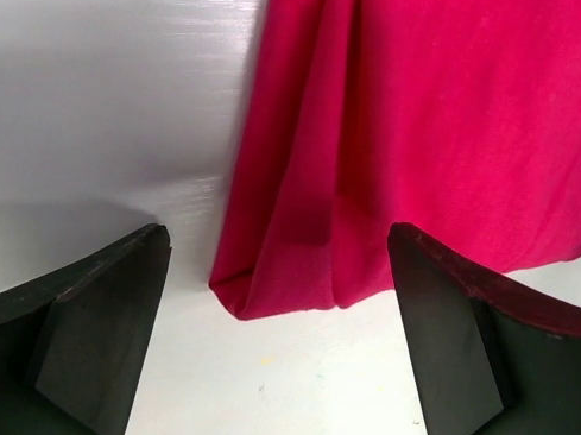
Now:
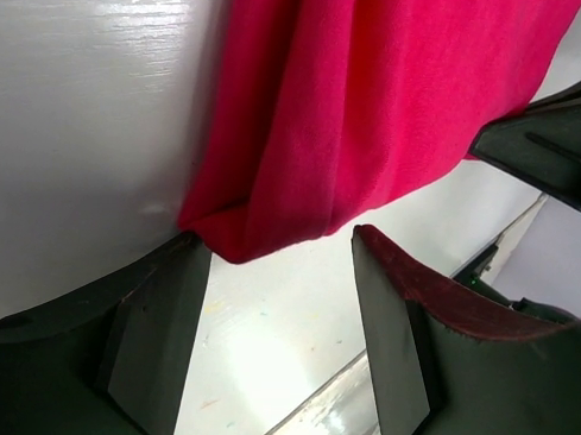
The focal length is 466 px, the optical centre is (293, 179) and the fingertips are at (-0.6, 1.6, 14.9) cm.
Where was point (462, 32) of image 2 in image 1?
[477, 140]
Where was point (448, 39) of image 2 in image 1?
[459, 145]
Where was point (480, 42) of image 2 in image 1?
[503, 149]
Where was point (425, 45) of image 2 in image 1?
[431, 149]
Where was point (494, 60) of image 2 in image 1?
[526, 165]
